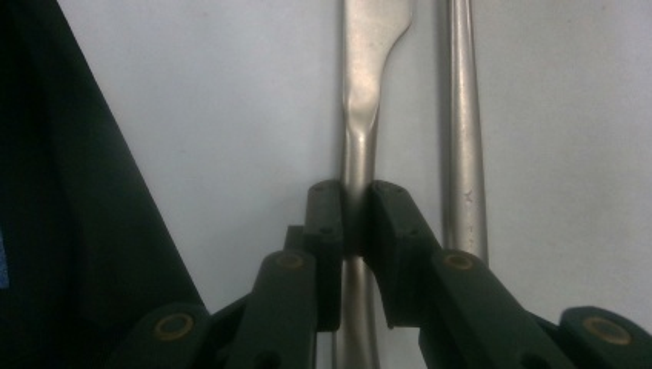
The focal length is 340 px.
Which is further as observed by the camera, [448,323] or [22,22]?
[22,22]

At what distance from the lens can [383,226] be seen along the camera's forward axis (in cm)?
7.9

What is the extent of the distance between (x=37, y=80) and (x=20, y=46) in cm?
1.1

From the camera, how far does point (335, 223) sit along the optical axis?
0.242 ft

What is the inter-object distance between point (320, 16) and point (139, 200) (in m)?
0.083

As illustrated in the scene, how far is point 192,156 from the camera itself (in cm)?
10.8

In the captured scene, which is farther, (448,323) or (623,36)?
(623,36)

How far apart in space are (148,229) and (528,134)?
12.9 centimetres

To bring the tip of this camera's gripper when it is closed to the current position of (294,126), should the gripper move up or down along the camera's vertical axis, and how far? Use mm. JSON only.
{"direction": "up", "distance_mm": 25}

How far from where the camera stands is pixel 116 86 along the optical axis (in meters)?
0.104

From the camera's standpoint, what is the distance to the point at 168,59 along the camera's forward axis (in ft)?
0.340

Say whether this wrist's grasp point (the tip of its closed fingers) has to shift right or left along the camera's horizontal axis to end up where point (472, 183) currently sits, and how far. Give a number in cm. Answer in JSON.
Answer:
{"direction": "right", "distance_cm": 3.9}

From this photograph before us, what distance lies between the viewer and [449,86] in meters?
0.106

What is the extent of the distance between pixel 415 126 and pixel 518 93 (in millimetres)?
35

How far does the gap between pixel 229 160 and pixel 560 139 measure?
0.108 meters

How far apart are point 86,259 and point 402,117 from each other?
0.375 ft

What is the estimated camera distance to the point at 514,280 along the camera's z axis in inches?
4.53

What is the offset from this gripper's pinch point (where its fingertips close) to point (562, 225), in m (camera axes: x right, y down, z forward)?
(0.072, 0.007, 0.000)

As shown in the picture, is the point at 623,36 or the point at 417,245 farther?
the point at 623,36

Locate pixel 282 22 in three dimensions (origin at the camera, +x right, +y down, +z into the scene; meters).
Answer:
(-0.013, -0.050, 0.103)

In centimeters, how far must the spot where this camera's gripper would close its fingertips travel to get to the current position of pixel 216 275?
5.2

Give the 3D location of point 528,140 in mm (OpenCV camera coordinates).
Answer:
(66, -14, 109)

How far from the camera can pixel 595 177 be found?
0.363 ft

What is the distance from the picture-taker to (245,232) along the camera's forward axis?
0.365 feet

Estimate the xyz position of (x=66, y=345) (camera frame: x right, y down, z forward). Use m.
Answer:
(-0.090, 0.056, 0.115)
